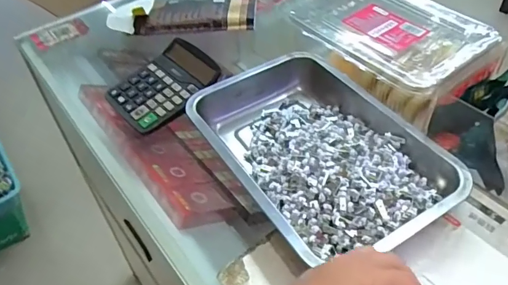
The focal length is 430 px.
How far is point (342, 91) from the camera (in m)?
0.497
